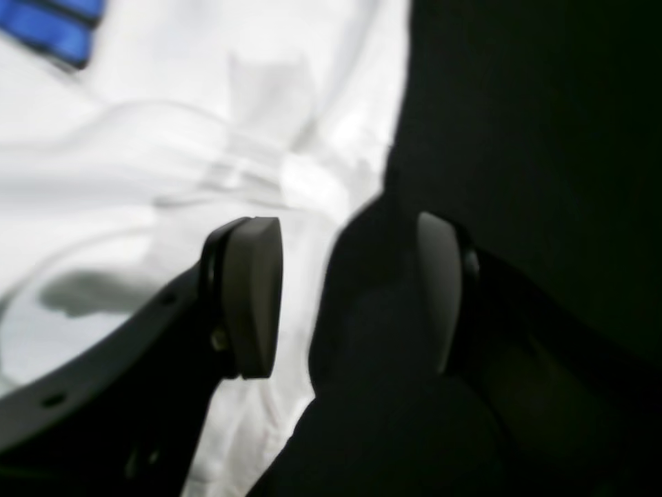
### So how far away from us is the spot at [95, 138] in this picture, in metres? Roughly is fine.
Depth: 0.16 metres.

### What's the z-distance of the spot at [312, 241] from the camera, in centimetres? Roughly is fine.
The camera is 21 centimetres from the spot at [312, 241].

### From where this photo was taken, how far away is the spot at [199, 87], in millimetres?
172 millimetres.

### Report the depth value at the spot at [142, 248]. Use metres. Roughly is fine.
Looks like 0.17 metres.

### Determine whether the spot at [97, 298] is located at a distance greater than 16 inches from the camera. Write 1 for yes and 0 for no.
0

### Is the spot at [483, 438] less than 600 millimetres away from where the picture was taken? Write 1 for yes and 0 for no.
1

